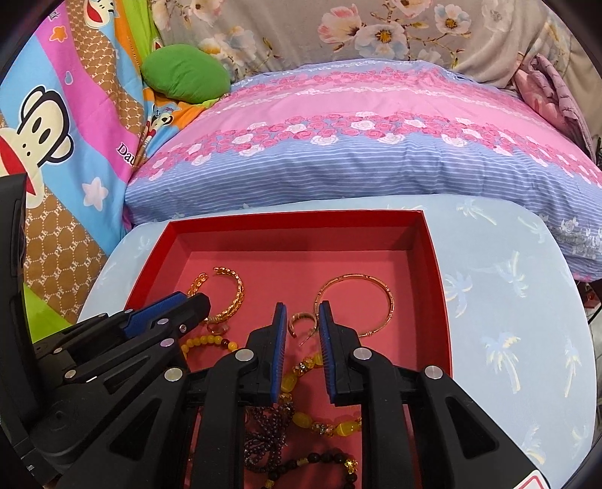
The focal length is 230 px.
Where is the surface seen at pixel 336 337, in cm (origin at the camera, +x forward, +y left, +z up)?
(9.1, -1.4, -3.5)

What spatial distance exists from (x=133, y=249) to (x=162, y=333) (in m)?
0.278

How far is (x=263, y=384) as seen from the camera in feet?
0.219

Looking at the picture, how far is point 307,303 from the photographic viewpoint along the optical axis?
0.606 feet

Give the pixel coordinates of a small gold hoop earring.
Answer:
(303, 324)

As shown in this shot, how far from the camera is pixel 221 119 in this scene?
46.1 centimetres

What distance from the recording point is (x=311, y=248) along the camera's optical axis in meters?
0.211

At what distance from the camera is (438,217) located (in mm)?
213

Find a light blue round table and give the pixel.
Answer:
(508, 301)

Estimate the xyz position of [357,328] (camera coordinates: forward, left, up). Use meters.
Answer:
(0.163, -0.041, -0.056)

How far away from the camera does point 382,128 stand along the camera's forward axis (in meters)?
0.296

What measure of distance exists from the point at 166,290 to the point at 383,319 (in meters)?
0.205

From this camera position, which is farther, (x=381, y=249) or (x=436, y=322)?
(x=381, y=249)

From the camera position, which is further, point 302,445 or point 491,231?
point 491,231

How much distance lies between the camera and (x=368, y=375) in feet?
0.218

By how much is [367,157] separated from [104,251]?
0.436 meters

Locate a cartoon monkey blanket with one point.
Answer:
(57,132)

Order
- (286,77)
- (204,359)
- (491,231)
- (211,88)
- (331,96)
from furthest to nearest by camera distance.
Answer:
(286,77), (211,88), (331,96), (491,231), (204,359)

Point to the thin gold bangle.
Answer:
(388,301)

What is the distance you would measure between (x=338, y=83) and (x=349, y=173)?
46.0 cm

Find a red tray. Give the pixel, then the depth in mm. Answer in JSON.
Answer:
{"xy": [433, 271], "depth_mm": 133}

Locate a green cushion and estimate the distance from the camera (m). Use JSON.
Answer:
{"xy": [184, 72], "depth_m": 0.509}

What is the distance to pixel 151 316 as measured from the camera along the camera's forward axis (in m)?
0.127
